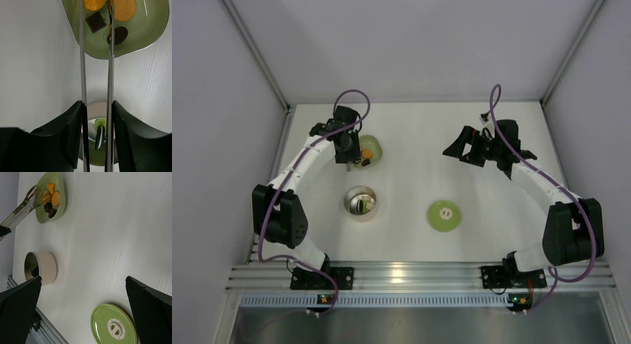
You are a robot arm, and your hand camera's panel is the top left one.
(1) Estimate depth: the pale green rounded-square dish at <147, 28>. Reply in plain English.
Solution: The z-distance from the camera to the pale green rounded-square dish at <147, 28> is 0.222 m.
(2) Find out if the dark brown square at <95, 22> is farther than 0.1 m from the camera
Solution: Yep.
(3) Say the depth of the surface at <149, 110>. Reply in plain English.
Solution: In this image, the depth of the surface at <149, 110> is roughly 0.291 m.
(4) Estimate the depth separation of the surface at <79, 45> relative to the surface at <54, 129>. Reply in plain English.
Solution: Depth-wise, the surface at <79, 45> exceeds the surface at <54, 129> by 0.169 m.
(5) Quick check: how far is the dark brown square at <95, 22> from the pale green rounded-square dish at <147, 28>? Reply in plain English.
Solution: Straight-line distance, the dark brown square at <95, 22> to the pale green rounded-square dish at <147, 28>: 0.086 m.
